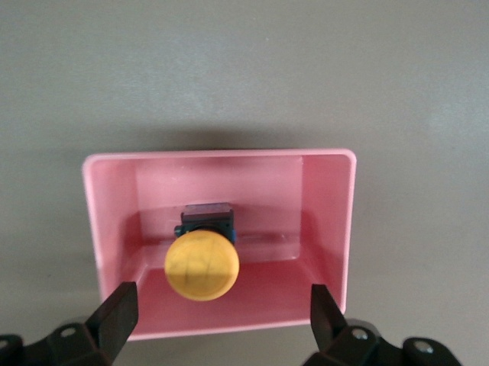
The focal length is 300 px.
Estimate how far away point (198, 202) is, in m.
0.227
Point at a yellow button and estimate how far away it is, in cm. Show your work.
Pixel: (201, 261)
Endpoints: (164, 265), (238, 265)
Size in the image = 238 - 164 = 74 px
True size ≈ 3.8 cm
Distance = focal length * true size / size in the image = 300 * 3.8 / 74 = 15.4 cm
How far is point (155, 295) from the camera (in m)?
0.205
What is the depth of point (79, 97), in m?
0.202
